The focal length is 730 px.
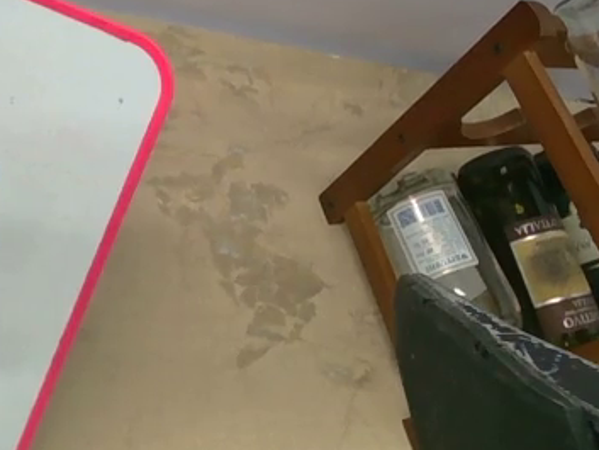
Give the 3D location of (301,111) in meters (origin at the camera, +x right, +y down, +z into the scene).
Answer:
(0.000, -0.113, 0.722)

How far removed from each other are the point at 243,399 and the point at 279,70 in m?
0.341

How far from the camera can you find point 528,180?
0.699 m

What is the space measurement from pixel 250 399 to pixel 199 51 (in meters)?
0.335

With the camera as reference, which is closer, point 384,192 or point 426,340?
point 426,340

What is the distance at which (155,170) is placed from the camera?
60.6 centimetres

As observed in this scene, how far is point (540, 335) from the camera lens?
66.3 centimetres

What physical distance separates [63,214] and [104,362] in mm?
207

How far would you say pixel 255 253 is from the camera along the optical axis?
0.617 metres

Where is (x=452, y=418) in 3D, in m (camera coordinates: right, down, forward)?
(0.023, 0.030, 0.119)

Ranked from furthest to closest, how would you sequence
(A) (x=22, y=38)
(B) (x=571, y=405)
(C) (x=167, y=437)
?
(C) (x=167, y=437) > (A) (x=22, y=38) > (B) (x=571, y=405)

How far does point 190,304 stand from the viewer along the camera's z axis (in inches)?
22.29

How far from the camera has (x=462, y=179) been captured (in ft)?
2.344

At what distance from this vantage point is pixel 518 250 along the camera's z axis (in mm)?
673

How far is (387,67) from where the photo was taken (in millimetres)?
820

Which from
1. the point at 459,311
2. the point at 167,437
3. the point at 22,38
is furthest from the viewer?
the point at 167,437

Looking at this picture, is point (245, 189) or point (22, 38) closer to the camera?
point (22, 38)

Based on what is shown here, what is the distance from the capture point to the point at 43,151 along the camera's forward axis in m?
0.322

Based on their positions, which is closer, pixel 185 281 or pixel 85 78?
pixel 85 78

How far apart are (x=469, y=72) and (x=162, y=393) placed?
1.027 feet

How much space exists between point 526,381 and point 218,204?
21.19 inches

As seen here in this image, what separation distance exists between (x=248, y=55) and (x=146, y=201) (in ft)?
0.707

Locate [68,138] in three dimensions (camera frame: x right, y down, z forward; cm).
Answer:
(-10.6, -3.9, 32.2)
